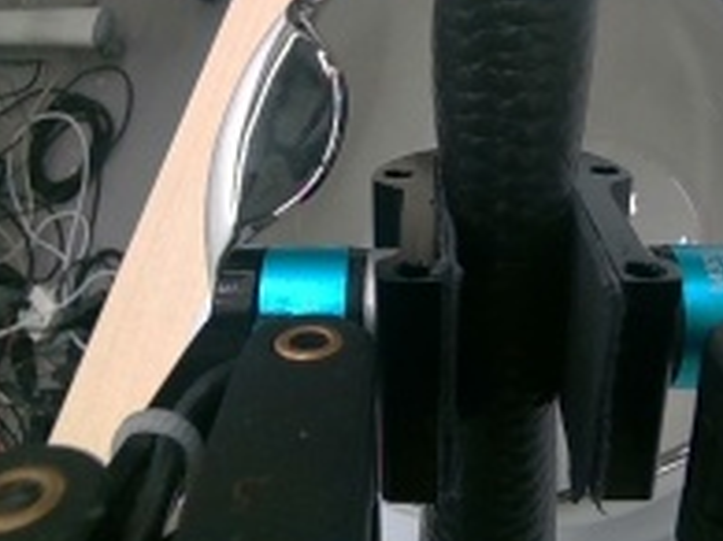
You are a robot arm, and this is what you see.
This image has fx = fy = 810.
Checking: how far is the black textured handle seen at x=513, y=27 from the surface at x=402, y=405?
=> 43 millimetres
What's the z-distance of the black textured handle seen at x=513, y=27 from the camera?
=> 88 millimetres
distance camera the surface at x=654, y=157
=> 198 millimetres
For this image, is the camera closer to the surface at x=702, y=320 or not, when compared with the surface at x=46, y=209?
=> Yes
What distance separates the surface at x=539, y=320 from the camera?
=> 97 millimetres
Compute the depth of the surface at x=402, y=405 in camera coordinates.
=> 86 millimetres
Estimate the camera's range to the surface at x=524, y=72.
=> 89 millimetres
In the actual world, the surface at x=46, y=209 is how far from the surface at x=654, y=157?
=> 1419 millimetres
